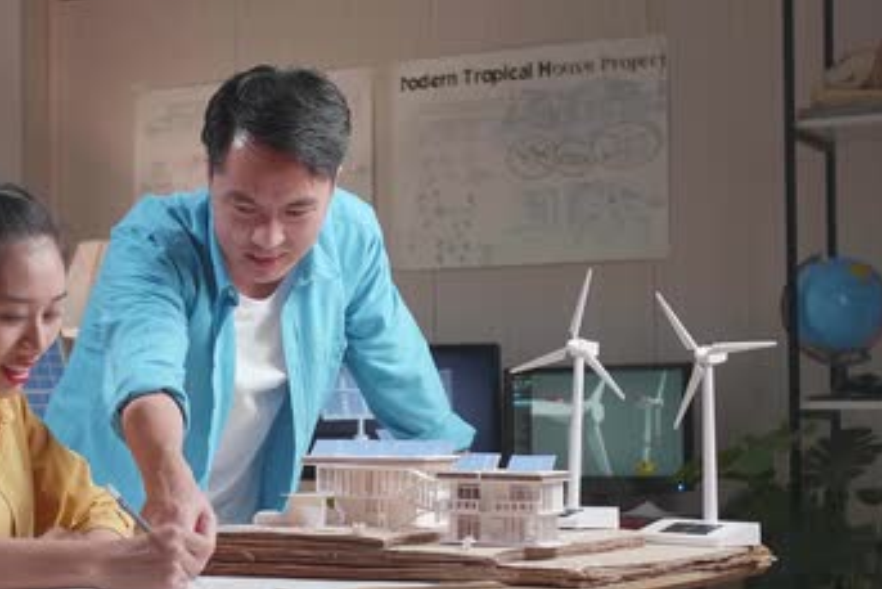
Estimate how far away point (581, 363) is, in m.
2.06
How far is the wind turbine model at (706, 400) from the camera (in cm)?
199.8
